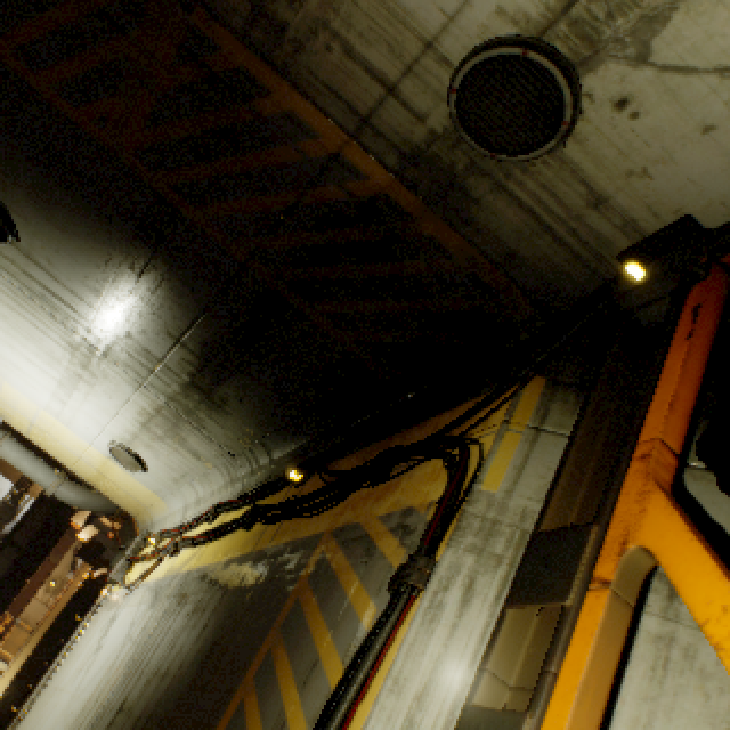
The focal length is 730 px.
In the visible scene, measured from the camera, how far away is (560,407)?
18.2ft

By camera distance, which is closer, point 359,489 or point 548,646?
point 548,646

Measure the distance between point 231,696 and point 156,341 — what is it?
4905mm

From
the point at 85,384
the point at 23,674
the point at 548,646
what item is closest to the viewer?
the point at 548,646

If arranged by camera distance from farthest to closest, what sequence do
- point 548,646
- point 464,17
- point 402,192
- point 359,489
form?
point 359,489 → point 402,192 → point 464,17 → point 548,646

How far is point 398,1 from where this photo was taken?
15.9 ft

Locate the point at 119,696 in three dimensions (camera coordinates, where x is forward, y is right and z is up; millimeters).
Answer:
(8414, -3031, -4113)

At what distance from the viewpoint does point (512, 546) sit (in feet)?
15.9

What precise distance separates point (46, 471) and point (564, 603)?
1392cm

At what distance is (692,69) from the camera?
452 centimetres

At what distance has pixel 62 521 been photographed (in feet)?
65.2

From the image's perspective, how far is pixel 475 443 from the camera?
5655 mm

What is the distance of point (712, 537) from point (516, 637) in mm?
1566

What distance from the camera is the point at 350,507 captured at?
267 inches

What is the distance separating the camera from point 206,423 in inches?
411

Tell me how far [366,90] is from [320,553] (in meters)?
3.86

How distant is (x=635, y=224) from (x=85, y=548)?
17.8 m

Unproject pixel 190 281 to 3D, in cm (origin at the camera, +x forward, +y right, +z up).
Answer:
(801, -198, 92)

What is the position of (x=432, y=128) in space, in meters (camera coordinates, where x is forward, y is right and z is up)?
(5.42, 0.43, 1.65)

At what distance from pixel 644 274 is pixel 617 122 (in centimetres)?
96

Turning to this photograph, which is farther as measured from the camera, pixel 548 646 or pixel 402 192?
pixel 402 192

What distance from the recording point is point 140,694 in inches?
309

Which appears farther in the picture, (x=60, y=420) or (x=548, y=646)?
(x=60, y=420)
